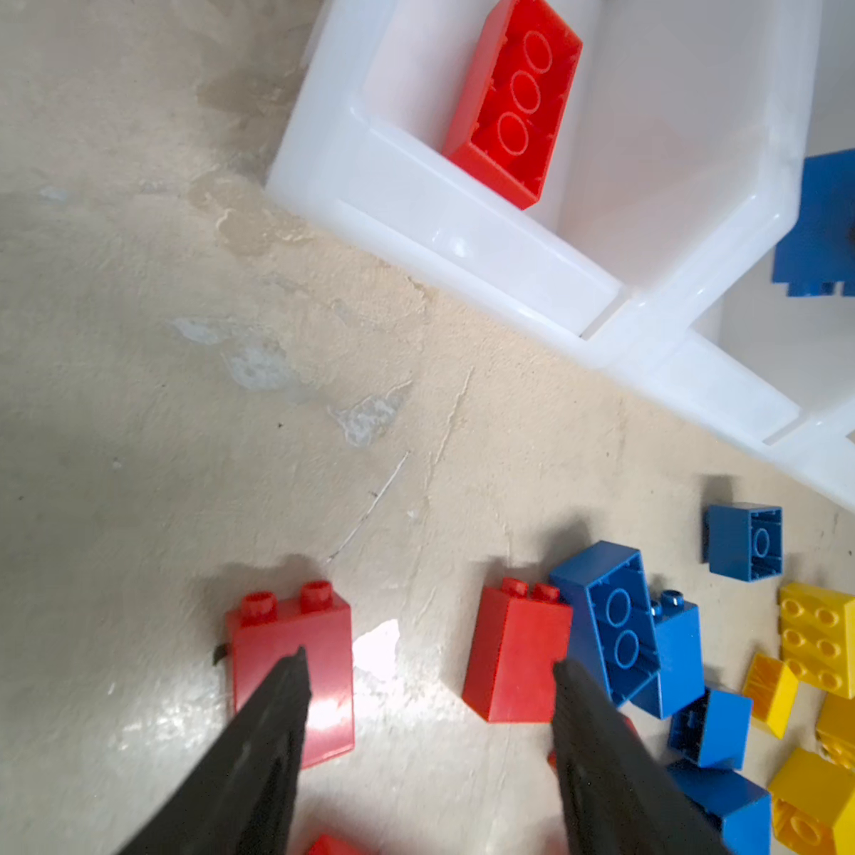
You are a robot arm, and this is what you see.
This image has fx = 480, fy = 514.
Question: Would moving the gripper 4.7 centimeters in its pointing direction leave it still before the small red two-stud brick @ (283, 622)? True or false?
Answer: false

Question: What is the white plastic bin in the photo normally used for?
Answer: It is normally used for storing or sorting small items.

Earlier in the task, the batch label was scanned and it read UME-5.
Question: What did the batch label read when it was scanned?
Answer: The batch label read UME-5.

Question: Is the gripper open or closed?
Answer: The gripper is open.

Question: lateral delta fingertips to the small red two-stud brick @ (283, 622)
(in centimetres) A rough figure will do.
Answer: left by 4 centimeters

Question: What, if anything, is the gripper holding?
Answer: The gripper isn't holding anything.

